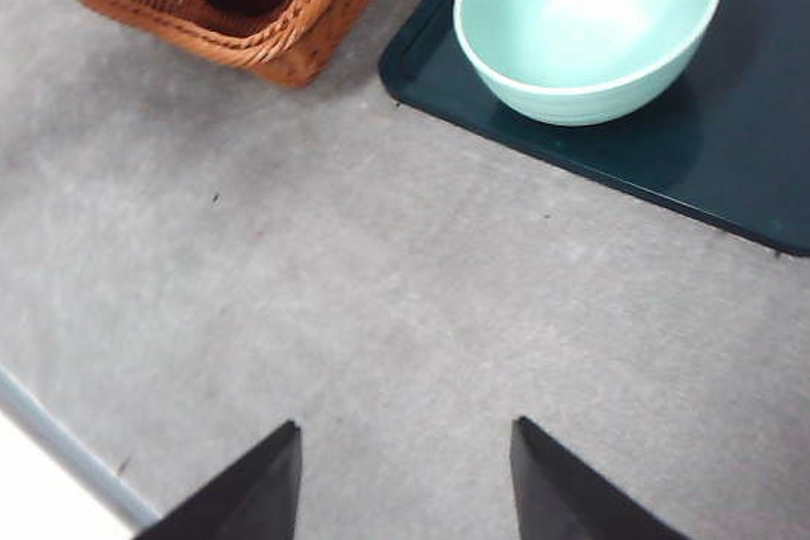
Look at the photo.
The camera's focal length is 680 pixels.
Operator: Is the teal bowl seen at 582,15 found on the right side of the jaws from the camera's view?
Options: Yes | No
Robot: Yes
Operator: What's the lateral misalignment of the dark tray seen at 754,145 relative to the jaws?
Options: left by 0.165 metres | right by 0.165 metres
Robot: right by 0.165 metres
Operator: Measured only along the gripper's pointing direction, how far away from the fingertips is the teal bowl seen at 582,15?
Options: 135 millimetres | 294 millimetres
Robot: 294 millimetres
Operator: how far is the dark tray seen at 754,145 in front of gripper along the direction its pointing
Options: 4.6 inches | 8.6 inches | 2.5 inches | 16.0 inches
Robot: 8.6 inches
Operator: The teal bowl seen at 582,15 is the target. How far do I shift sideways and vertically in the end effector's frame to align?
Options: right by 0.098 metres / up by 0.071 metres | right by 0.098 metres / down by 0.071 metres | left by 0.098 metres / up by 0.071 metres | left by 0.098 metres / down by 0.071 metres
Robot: right by 0.098 metres / up by 0.071 metres
